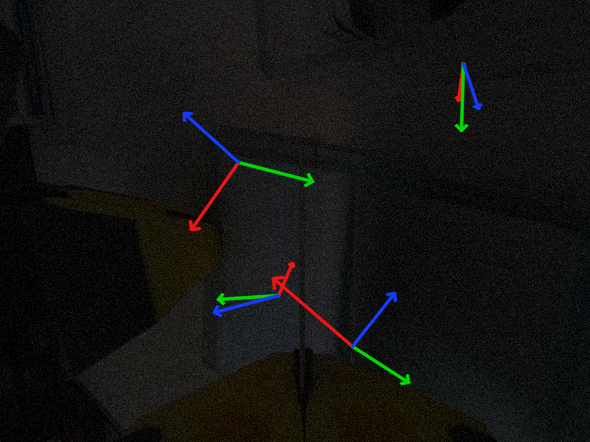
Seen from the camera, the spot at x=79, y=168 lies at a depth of 11.6 inches.
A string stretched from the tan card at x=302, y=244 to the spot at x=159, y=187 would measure 4.1 inches.
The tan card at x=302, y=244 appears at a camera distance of 5.9 inches.
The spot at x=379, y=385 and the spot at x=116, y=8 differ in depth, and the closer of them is the spot at x=379, y=385.
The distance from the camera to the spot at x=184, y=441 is 2.4 inches.
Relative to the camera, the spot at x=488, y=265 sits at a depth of 4.4 inches.
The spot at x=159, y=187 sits 8.8 inches from the camera.
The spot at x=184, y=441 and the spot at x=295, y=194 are 4.0 inches apart.
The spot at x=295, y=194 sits 6.0 inches from the camera.
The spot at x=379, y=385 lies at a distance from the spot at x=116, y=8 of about 8.7 inches.
